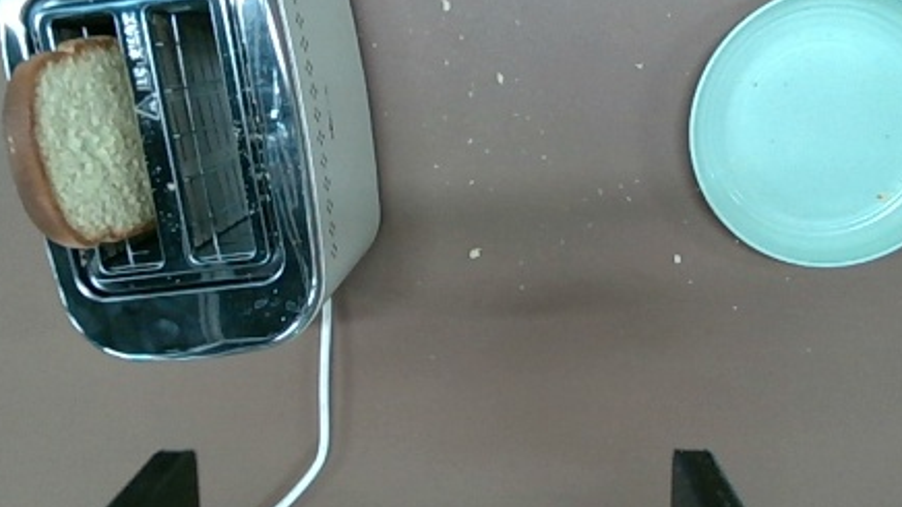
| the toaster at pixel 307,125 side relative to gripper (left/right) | left |
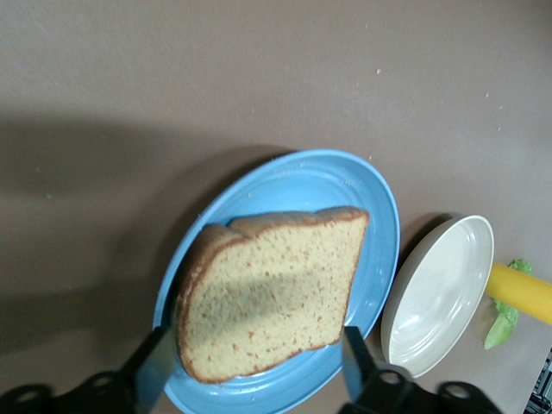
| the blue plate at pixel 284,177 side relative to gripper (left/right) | right |
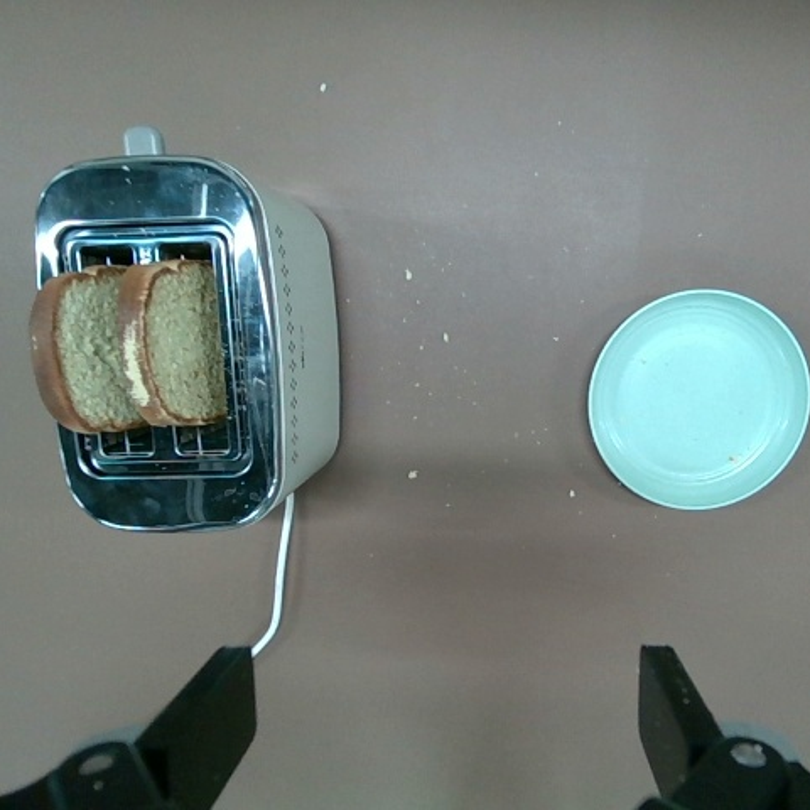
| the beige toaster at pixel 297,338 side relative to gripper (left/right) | left |
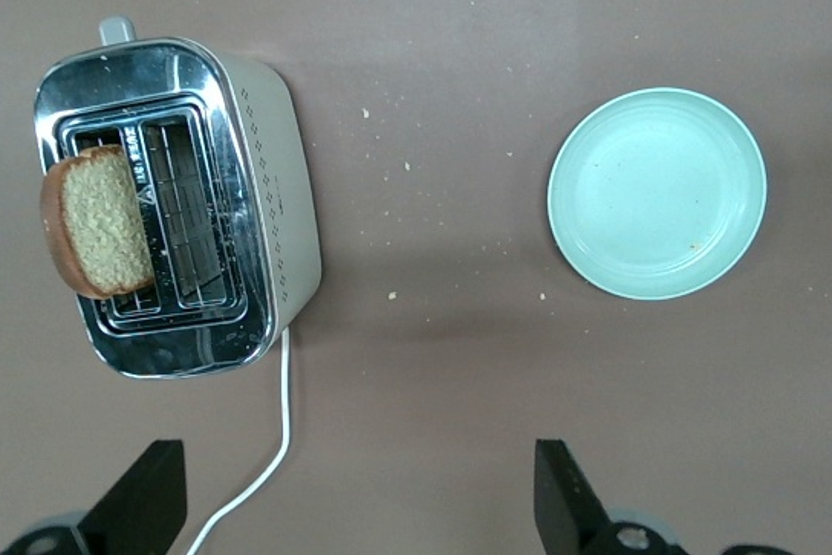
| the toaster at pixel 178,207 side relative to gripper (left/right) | left |
